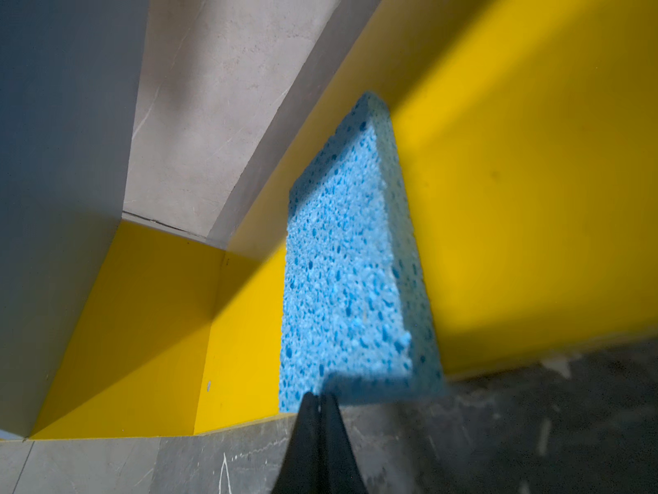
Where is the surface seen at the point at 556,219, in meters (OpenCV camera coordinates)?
(0.053, -0.006, 0.067)

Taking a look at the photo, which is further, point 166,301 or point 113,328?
point 166,301

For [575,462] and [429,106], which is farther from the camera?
[429,106]

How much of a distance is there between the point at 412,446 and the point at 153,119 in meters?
0.516

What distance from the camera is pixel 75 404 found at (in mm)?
223

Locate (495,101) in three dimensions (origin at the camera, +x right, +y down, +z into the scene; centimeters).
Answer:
(5.2, -4.2, 8.7)

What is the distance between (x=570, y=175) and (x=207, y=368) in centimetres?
30.8

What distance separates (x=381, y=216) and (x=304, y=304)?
5.1 centimetres

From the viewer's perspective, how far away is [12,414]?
0.166 metres

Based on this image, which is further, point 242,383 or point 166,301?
point 166,301

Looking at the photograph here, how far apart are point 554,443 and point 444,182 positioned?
7.1cm

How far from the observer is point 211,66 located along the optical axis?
1.194ft

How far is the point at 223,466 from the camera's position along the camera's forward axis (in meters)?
0.214

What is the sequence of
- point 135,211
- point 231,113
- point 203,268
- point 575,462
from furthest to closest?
point 135,211 → point 231,113 → point 203,268 → point 575,462

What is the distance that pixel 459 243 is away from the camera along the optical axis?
85 millimetres

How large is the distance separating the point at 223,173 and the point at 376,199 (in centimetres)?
48.6

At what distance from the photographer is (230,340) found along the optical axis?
24.3 cm

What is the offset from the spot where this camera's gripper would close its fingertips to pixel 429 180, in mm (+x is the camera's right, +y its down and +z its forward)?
(40, -73, 7)

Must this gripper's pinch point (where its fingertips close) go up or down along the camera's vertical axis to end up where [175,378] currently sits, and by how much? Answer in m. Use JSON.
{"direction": "down", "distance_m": 0.073}

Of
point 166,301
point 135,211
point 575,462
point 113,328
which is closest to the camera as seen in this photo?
point 575,462

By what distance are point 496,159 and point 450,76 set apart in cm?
4.3

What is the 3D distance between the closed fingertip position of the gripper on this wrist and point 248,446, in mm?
132

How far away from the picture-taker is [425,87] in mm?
116

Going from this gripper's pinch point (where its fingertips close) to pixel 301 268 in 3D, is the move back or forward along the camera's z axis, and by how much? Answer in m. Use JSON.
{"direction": "forward", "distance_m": 0.039}

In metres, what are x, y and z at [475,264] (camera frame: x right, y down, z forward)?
(0.041, 0.005, 0.080)

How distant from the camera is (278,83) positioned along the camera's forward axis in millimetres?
382

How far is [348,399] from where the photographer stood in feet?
0.285
